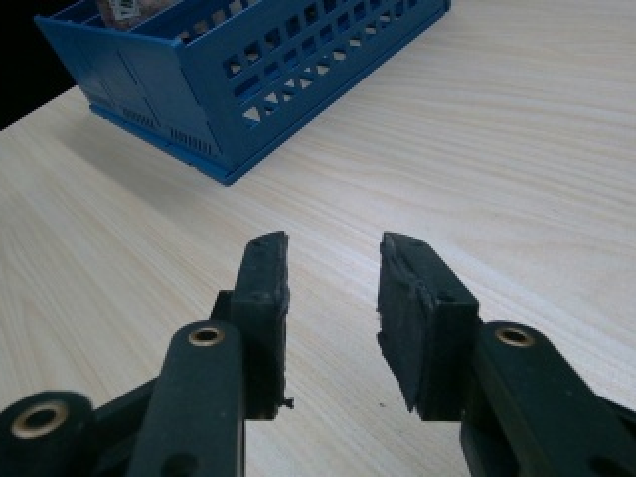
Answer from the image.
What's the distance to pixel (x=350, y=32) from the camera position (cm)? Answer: It's about 31.1 centimetres away.
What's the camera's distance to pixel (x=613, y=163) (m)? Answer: Maybe 0.221 metres.
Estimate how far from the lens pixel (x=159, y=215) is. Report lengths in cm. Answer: About 27.9 centimetres.
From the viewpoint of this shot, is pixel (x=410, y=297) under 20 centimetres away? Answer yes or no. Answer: Yes
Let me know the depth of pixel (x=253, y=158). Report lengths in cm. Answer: Somewhere near 28.9 centimetres.
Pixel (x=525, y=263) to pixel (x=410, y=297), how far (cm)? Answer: Best guess: 13.4 centimetres.
